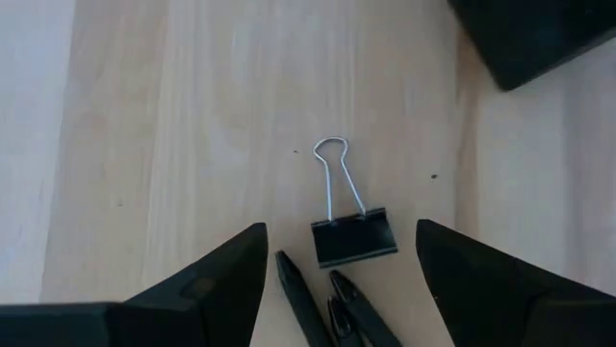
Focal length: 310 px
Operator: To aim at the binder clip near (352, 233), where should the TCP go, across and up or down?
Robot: right: 0.008m, then down: 0.016m
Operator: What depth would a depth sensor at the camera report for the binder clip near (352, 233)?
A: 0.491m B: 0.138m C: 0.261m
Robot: B: 0.138m
